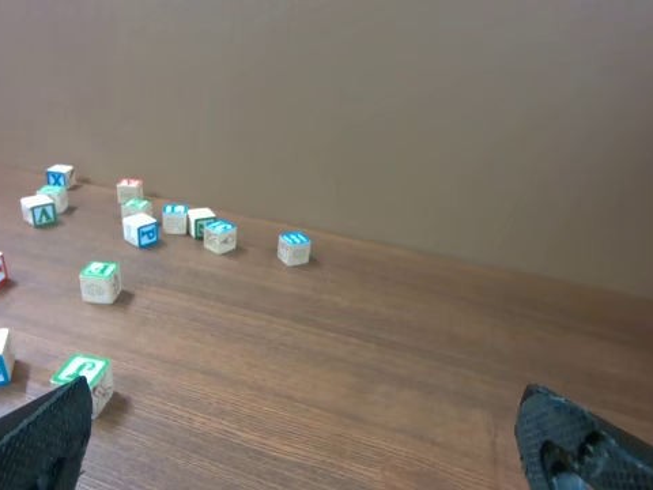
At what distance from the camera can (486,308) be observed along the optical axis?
51.6cm

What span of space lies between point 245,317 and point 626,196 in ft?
1.57

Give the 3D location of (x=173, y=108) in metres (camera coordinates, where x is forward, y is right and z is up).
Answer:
(0.629, -0.223, 0.199)

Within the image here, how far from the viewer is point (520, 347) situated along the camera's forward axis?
0.46 meters

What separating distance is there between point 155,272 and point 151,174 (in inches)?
9.98

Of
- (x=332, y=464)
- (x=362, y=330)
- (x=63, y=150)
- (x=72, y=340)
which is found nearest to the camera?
(x=332, y=464)

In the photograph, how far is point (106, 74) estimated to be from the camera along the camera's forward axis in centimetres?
62.8

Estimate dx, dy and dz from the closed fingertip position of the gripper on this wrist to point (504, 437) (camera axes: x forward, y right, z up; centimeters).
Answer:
(25.0, 14.1, -11.3)

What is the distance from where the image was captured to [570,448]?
3.09 inches

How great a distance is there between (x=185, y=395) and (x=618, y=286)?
0.56 m

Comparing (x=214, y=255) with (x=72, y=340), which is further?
(x=214, y=255)

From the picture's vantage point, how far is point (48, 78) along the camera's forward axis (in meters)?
0.65

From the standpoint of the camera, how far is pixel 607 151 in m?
0.54

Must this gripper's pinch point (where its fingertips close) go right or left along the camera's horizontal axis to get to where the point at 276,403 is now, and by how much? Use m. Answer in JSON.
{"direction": "left", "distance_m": 0.034}

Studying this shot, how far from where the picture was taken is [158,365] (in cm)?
35.9

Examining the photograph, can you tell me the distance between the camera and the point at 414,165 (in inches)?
23.23

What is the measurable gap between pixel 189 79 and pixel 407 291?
1.351 feet

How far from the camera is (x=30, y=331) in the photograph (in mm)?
373

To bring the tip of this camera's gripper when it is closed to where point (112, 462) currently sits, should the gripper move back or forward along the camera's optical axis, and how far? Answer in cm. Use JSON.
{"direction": "forward", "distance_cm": 18.1}

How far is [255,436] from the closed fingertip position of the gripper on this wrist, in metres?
0.24

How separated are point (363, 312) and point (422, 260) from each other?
0.17 metres

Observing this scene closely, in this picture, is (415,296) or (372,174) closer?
(415,296)

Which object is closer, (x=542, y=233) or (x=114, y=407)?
(x=114, y=407)

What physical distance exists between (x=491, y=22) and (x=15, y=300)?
581 mm

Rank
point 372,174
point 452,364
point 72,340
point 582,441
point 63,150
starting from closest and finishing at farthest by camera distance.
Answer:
point 582,441
point 72,340
point 452,364
point 372,174
point 63,150

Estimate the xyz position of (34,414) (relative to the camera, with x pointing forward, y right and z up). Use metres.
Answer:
(0.073, -0.051, -0.029)

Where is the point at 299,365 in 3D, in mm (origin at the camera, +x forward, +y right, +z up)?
(385, -24, -105)
